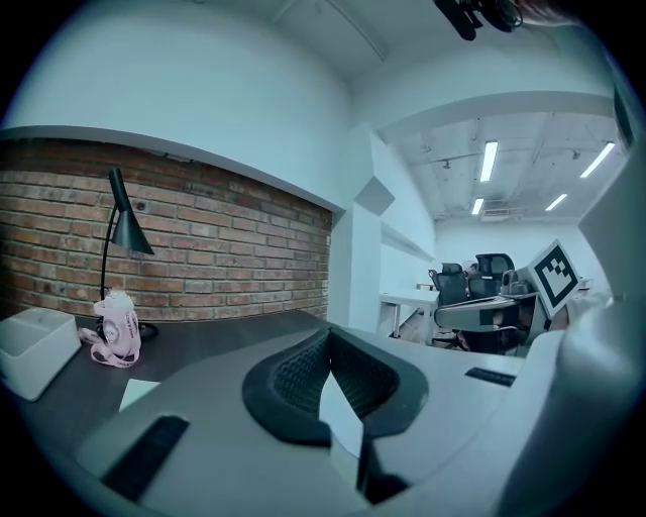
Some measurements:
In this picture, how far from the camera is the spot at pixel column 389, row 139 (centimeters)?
Maybe 107.7 cm.

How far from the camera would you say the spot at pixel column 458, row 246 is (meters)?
The depth is 3.915 m.

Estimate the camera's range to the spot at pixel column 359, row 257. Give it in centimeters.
The spot at pixel column 359, row 257 sits about 102.7 cm away.

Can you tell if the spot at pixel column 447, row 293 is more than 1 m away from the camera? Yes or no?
Yes.

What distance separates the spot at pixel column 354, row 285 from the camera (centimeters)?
Somewhere near 97.9 cm.

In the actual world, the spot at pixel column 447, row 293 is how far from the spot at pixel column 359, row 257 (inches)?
Estimated: 62.2 in.

